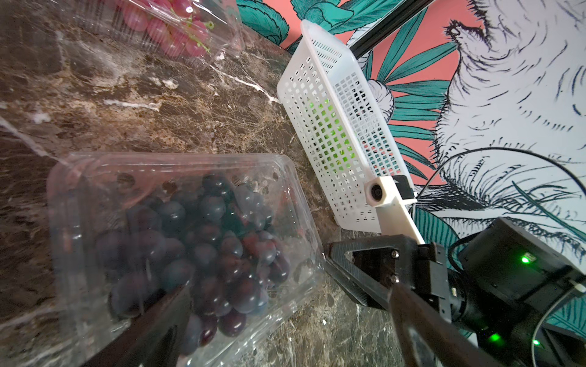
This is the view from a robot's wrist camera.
<question>Work out how far the container at (88,214) is from the camera's viewpoint.
a) 9.6cm
b) 14.2cm</question>
<answer>b</answer>
<question>How far is the white basket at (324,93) from where the fingertips are?
a) 46.2cm
b) 26.6cm</question>
<answer>b</answer>
<question>Which direction and how far sideways to align the fingertips with the container at (88,214)?
a) right by 13.8cm
b) left by 13.8cm</question>
<answer>b</answer>
